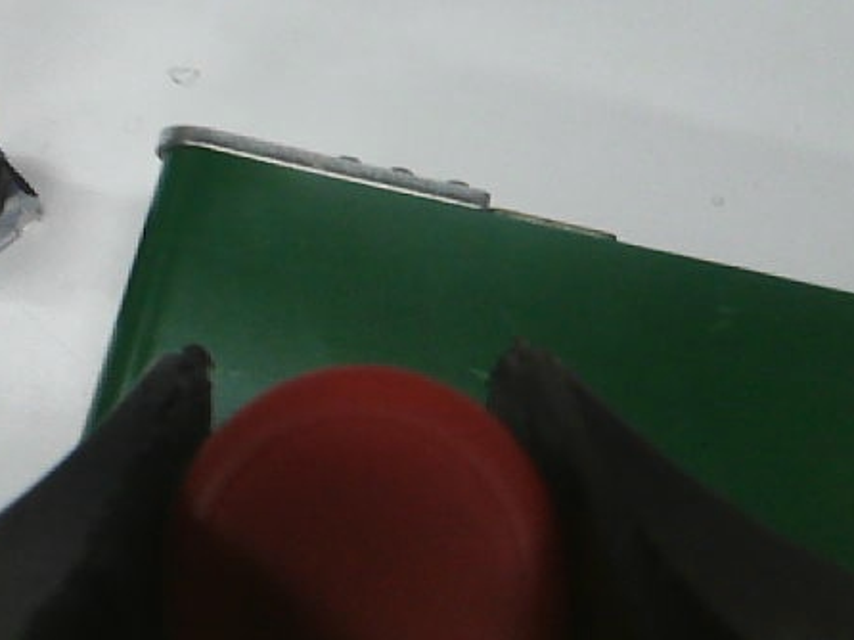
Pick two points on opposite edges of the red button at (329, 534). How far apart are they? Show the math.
Real span ≈ 3.7 cm
Opposite edges: (180, 534), (552, 534)
Apparent span = 552 - 180 = 372 px
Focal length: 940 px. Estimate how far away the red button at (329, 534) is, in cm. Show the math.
Distance from the camera = focal length * real span / apparent span = 940 * 3.7 / 372 = 9.3 cm
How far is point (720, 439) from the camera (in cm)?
21.5
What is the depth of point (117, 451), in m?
0.10
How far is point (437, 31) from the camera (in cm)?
31.9
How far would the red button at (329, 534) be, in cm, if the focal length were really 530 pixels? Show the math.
Distance from the camera = focal length * real span / apparent span = 530 * 3.7 / 372 = 5.3 cm
